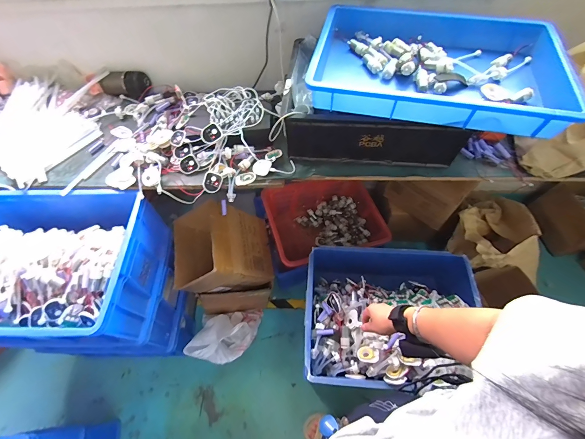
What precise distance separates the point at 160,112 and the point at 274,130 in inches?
20.13

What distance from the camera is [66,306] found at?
2.468 ft

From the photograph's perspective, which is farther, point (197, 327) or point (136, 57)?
point (197, 327)

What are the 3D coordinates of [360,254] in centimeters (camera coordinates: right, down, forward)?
(25.3, 12.7, 108.1)

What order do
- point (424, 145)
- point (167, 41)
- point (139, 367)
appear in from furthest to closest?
point (139, 367) → point (167, 41) → point (424, 145)

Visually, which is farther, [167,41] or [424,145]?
[167,41]

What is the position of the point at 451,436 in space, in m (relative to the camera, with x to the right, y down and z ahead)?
(0.106, 0.145, 0.201)

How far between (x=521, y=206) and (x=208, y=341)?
134.5cm

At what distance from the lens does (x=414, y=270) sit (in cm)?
107.8

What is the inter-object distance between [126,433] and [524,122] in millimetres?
1690

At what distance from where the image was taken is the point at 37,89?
100.5cm

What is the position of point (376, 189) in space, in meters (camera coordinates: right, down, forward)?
(0.406, -0.149, 1.395)

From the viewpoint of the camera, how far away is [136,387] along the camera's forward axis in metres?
1.262

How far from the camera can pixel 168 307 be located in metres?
1.070

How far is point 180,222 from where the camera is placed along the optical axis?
1.197 m

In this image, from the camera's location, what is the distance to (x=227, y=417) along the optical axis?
122.2 centimetres

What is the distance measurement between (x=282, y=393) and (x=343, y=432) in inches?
37.14

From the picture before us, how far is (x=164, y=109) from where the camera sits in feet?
3.229

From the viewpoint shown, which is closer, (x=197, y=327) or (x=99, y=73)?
(x=99, y=73)

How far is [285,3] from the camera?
0.809m

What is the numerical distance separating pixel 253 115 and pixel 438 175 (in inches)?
22.20

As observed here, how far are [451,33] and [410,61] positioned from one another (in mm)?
191

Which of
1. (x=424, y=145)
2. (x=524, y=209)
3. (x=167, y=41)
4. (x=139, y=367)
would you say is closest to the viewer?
(x=424, y=145)
